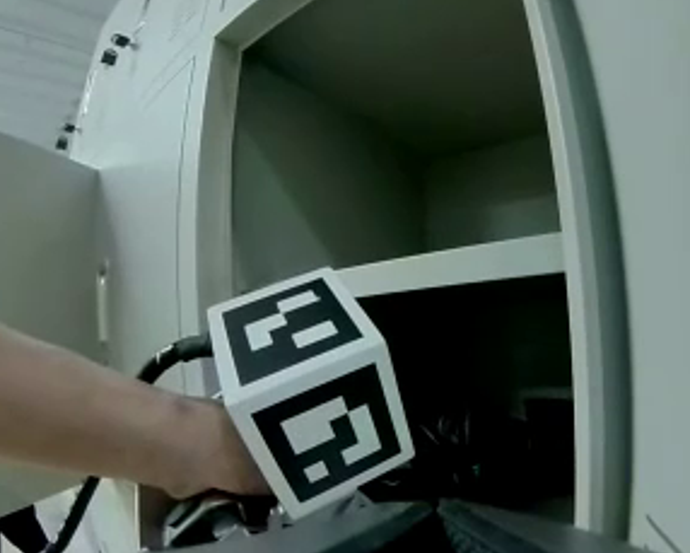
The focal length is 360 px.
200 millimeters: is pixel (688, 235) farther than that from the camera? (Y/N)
N
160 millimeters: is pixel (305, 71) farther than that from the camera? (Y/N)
Y
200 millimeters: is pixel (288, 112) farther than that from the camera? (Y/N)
Y
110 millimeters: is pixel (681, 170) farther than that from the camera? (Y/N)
N
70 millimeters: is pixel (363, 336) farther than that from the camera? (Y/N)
Y
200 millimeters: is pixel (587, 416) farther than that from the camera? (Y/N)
N
